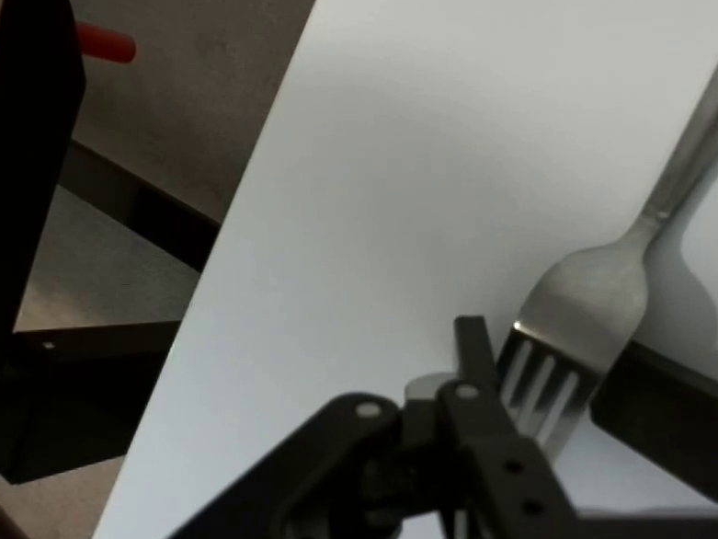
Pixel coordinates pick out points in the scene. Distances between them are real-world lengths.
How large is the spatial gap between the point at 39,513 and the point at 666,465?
1538 mm

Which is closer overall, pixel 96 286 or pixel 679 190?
pixel 679 190

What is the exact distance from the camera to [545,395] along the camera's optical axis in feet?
0.49

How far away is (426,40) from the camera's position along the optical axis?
180mm

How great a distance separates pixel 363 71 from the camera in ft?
0.62

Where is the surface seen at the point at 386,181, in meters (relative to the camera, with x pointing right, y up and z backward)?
(0.008, 0.024, -0.187)

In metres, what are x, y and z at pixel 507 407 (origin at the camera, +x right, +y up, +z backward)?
(0.035, -0.032, -0.155)

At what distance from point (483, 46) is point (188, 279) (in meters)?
1.04

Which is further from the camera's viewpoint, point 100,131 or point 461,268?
point 100,131

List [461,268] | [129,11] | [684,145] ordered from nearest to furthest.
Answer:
[684,145] < [461,268] < [129,11]

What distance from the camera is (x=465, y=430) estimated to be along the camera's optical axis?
11.0 centimetres

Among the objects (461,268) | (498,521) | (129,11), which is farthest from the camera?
(129,11)

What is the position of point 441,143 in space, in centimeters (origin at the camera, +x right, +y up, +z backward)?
(2.2, 3.3, -17.8)

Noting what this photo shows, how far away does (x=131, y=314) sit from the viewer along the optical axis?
1.24m

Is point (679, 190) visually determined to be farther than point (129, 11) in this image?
No

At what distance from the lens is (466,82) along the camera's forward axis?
0.573 ft

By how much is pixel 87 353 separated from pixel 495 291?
40.6cm

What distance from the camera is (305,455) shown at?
0.352 ft

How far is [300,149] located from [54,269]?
125.8cm

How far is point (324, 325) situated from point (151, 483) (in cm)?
8.9

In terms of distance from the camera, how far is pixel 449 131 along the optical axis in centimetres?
17.7

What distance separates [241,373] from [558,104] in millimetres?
123

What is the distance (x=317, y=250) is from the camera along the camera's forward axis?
0.650 feet
